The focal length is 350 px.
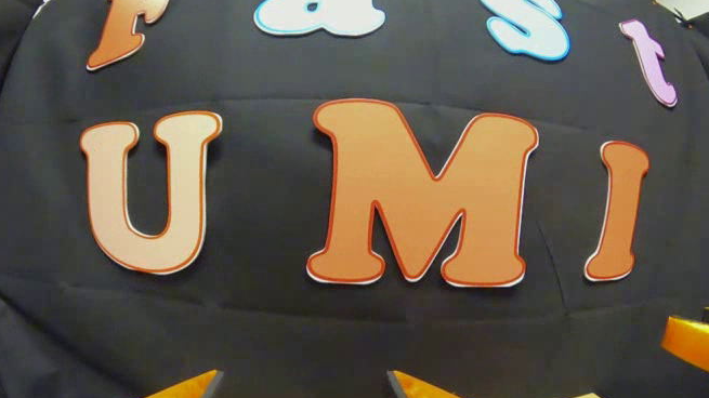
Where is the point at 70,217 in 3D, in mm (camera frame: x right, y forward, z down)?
(-541, 503, 24)

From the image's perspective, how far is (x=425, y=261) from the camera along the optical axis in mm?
506

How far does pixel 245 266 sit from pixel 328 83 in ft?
1.15

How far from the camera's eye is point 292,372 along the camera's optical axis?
1.754 ft

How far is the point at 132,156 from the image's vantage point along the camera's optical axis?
51.9 cm

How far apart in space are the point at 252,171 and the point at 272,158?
38mm

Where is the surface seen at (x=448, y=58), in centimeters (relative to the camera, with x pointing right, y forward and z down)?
(15.6, 50.1, -25.5)

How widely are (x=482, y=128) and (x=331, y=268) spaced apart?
0.33 m

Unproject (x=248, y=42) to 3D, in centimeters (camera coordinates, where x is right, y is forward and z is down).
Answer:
(-16.7, 51.9, -31.0)

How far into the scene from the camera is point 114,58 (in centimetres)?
52.7

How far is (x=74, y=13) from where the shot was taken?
20.43 inches

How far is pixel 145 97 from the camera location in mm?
523

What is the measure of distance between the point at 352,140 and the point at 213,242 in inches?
11.13

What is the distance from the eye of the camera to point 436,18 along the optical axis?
1.655ft

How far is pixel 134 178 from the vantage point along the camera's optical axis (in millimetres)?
517

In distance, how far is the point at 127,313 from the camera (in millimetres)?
512

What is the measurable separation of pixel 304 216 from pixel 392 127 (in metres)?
0.20

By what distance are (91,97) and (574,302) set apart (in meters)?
1.00
